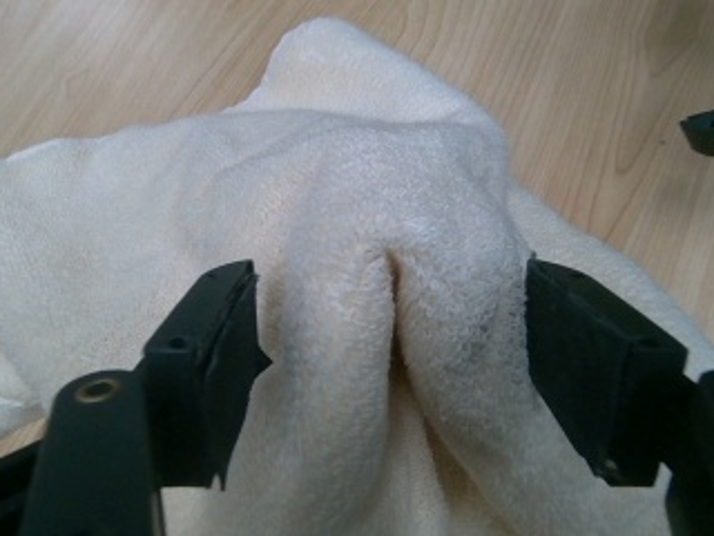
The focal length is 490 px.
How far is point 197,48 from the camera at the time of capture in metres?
0.263

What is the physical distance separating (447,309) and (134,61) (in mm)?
248

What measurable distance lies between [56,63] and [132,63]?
0.045 metres

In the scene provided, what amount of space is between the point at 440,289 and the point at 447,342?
1.2 cm

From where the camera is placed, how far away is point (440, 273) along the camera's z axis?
100mm

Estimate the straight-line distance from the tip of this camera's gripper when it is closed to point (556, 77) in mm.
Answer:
193

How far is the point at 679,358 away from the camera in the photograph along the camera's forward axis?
6.8 cm

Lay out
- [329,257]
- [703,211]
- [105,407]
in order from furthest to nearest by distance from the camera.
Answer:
1. [703,211]
2. [329,257]
3. [105,407]

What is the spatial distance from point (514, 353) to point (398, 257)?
34 mm

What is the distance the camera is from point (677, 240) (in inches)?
8.59

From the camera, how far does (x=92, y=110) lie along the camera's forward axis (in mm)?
254

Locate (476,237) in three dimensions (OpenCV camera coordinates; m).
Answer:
(0.026, -0.006, 0.105)

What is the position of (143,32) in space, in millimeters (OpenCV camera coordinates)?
(-121, -133, 268)

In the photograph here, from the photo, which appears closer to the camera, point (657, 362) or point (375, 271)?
point (657, 362)

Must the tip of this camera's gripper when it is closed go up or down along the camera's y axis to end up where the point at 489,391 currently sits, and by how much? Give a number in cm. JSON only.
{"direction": "down", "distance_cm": 2.0}

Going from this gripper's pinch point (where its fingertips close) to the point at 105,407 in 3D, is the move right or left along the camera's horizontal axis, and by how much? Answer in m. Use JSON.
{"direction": "left", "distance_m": 0.038}

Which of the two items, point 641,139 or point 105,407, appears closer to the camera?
point 105,407

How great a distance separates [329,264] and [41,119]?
236 millimetres

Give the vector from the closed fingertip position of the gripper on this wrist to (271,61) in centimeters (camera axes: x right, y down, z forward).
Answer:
(-4.8, -10.9, 12.2)

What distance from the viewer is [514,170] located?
232mm

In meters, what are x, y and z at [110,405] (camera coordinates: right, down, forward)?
(-0.032, 0.018, 0.061)

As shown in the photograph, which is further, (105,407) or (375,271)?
(375,271)

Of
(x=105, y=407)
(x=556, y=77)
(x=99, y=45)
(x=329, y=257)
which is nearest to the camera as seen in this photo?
(x=105, y=407)

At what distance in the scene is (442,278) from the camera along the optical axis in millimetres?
100

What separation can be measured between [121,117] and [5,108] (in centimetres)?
7.0

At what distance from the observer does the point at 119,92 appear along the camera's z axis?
0.843 ft

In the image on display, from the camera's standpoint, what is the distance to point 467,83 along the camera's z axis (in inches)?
9.74
